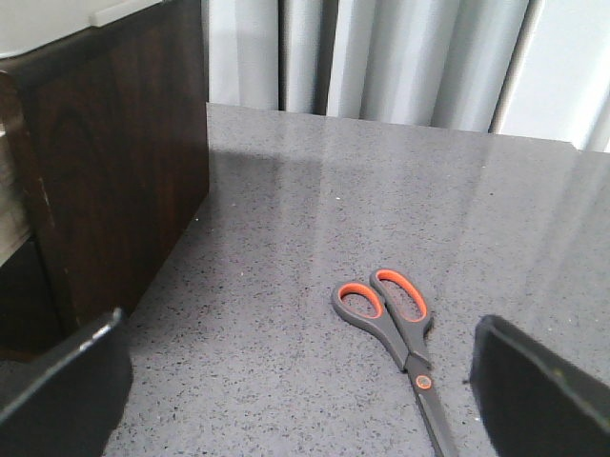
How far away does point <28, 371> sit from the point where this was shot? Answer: About 82 mm
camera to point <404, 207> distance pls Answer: About 524 mm
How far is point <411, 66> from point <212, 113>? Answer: About 299 mm
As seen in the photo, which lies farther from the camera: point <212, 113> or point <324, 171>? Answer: Point <212, 113>
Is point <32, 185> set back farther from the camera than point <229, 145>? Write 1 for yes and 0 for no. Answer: 0
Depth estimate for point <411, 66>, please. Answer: About 680 mm
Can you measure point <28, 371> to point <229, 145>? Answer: About 552 mm
